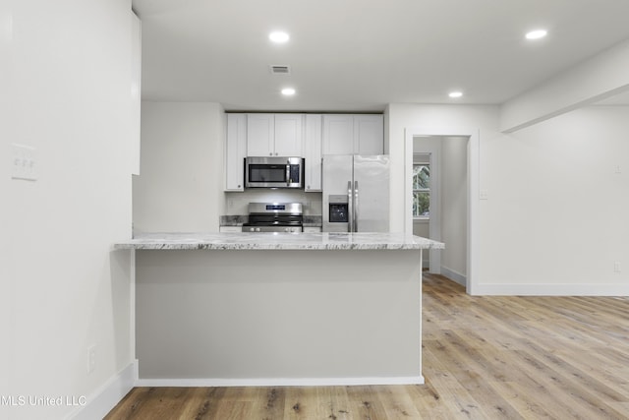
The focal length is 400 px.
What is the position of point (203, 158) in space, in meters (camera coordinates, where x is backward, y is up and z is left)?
(-4.90, 0.63, 1.37)

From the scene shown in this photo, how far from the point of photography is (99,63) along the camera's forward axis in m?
2.00

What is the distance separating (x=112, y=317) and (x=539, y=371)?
106 inches

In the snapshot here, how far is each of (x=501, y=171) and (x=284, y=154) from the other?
2.78 m

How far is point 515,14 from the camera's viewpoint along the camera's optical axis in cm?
264

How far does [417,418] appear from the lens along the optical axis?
2021 millimetres

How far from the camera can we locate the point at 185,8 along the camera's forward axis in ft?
8.43

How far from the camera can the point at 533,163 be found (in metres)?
5.02

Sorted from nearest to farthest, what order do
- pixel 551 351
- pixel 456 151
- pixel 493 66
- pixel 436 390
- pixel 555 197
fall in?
pixel 436 390
pixel 551 351
pixel 493 66
pixel 555 197
pixel 456 151

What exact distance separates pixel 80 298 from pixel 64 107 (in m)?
0.84

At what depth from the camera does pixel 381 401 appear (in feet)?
7.23

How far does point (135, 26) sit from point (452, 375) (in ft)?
10.1

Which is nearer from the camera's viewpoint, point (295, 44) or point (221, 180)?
point (295, 44)

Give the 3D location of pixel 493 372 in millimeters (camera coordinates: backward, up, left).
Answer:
(-2623, -1073, -1187)

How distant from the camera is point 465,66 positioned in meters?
3.62

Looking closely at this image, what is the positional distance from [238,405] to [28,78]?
5.95ft

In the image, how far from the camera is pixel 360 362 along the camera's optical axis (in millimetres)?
2443

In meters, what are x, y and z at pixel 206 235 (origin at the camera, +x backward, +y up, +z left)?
(-2.72, -0.18, 0.74)

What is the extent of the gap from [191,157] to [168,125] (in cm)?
49

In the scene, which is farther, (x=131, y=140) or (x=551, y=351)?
(x=551, y=351)

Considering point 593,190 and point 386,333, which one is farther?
point 593,190

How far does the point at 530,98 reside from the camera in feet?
14.2

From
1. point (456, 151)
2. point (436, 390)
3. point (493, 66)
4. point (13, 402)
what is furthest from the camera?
point (456, 151)
